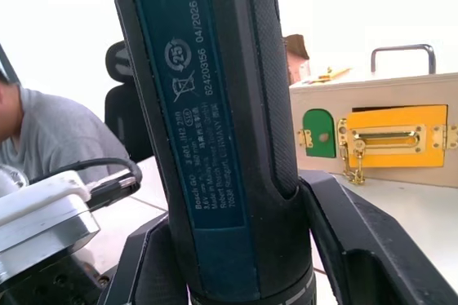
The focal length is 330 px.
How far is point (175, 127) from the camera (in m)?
0.066
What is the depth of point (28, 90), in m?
0.831
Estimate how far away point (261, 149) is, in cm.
6.6
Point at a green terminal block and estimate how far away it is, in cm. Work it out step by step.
Position in the image: (317, 121)
Edge pixels: (317, 110), (320, 157)
Span in pixels = sqrt((320 - 317)**2 + (157 - 110)**2) = 47 px
Real span ~ 6.5 cm
Depth = focal length * real span / span in pixels = 330 * 6.5 / 47 = 45.6 cm
